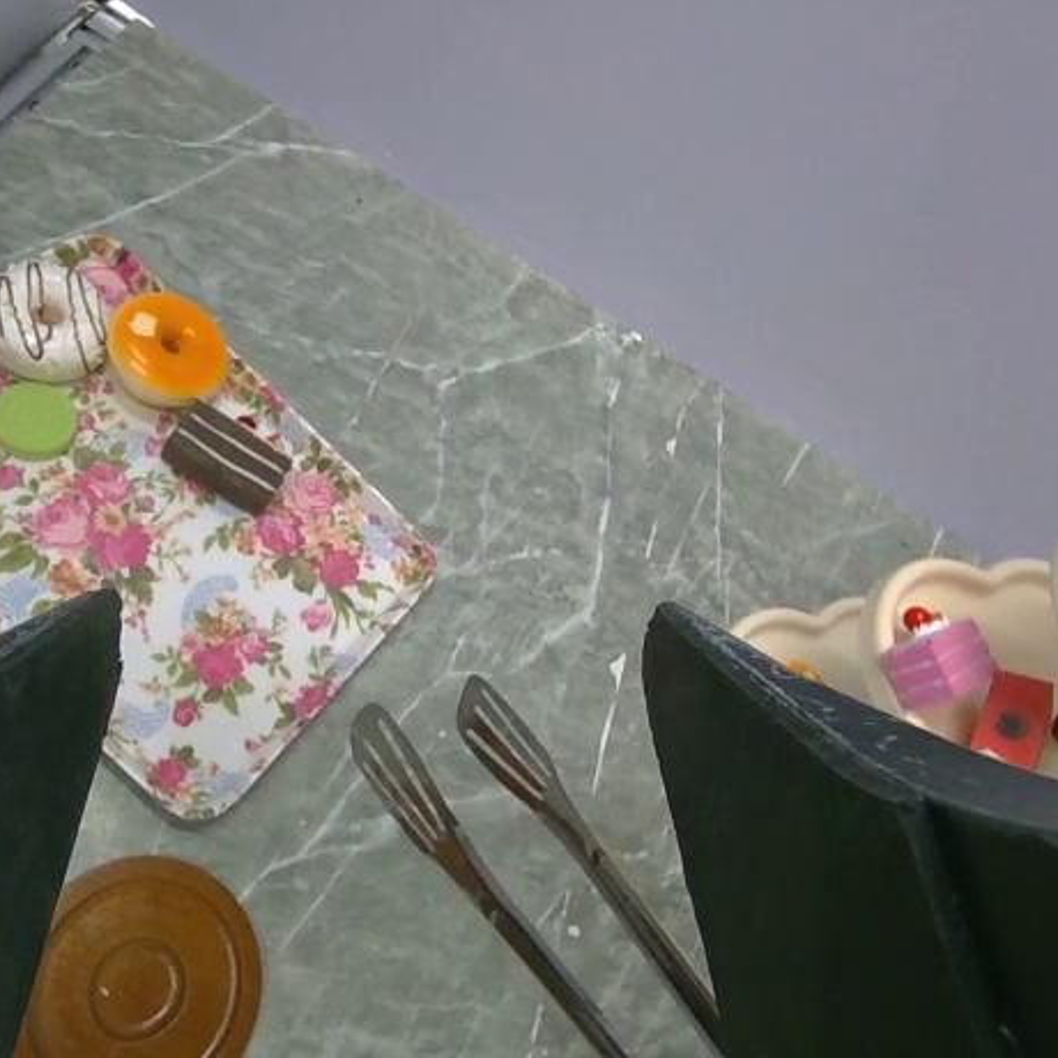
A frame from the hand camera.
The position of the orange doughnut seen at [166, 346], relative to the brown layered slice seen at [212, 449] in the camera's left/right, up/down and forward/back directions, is 32 millimeters left, 61 millimeters up and 22 millimeters forward.
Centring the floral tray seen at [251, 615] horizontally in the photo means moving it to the right.
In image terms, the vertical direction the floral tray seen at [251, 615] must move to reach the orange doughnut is up.
